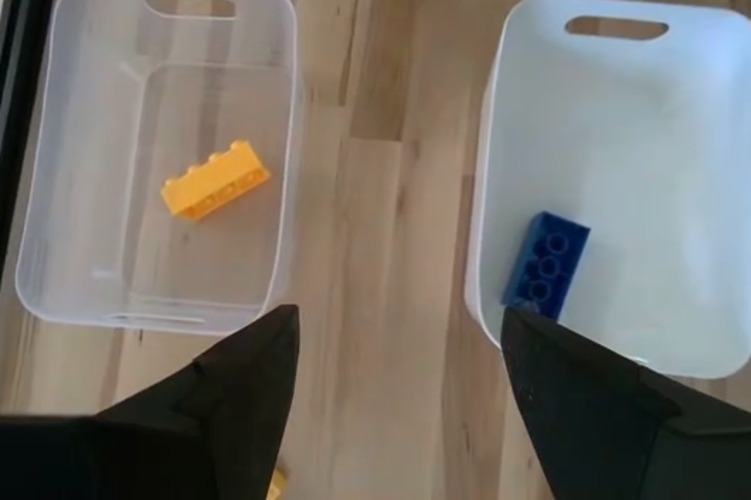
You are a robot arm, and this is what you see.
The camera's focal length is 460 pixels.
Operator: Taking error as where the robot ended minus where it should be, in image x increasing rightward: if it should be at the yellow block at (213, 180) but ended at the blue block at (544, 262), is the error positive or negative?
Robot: Positive.
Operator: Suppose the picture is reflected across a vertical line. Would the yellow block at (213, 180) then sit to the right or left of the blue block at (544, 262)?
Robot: Right.
